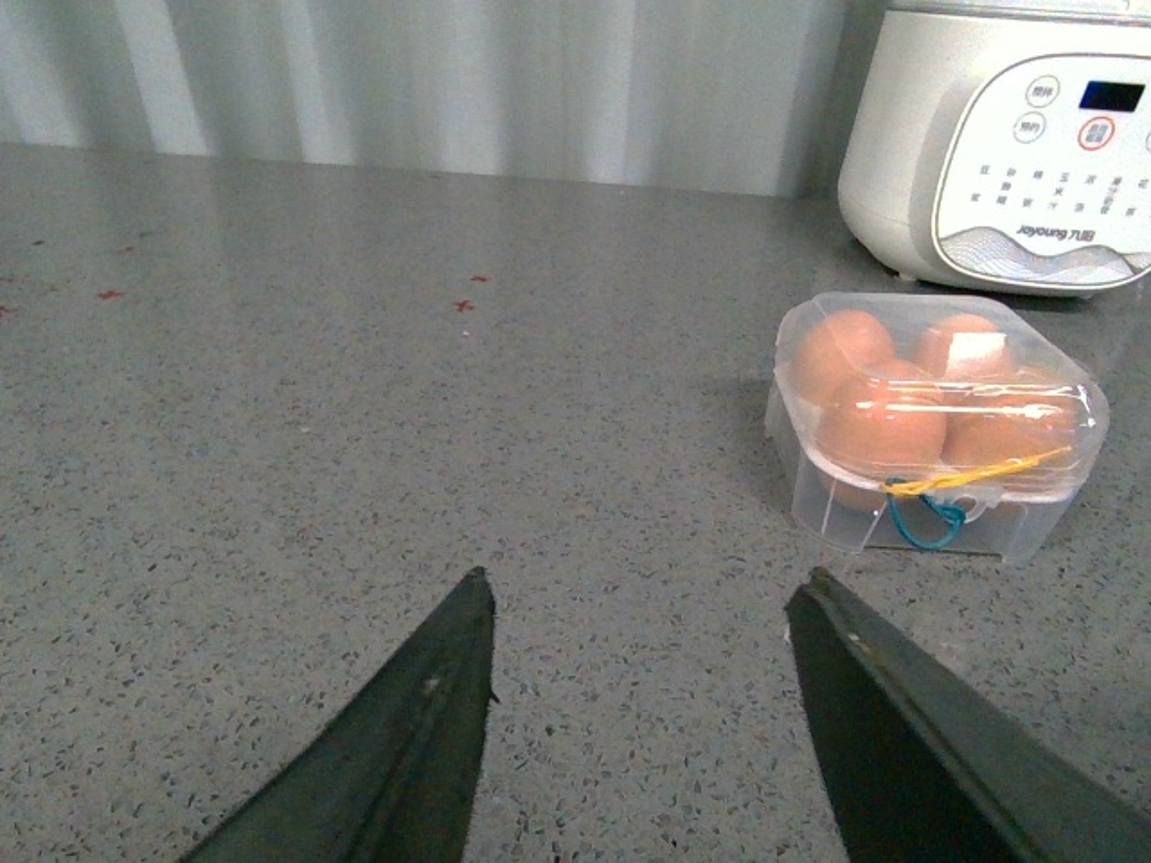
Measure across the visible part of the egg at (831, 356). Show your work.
Real size ≈ 4.4 cm
Endpoints: (795, 382), (881, 322)
Apparent size = √((881 − 795)² + (382 − 322)²) = 105 px
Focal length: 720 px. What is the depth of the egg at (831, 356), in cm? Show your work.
Depth = focal length × real size / apparent size = 720 × 4.4 / 105 = 30.2 cm
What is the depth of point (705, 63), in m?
0.68
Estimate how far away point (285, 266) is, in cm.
48.2
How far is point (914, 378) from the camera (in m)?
0.25
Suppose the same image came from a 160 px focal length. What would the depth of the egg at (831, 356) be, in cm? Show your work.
Depth = focal length × real size / apparent size = 160 × 4.4 / 105 = 6.7 cm
